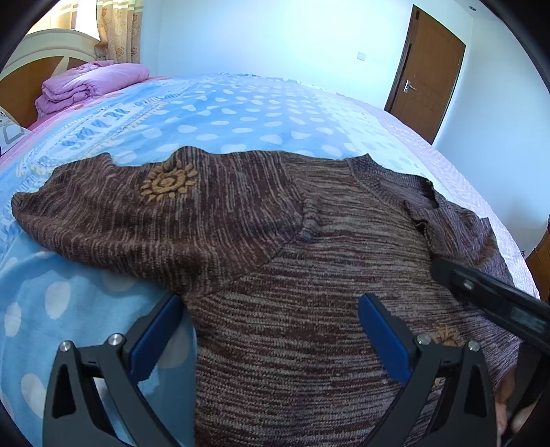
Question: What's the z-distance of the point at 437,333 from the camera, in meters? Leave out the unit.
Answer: 0.101

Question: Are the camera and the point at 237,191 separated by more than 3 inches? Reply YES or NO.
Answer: YES

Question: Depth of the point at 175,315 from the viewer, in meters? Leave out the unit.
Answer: 0.094

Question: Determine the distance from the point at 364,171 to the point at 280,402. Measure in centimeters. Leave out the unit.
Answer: 25.5

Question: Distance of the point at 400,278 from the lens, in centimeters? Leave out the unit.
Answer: 13.3

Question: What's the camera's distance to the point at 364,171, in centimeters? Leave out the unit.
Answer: 23.8

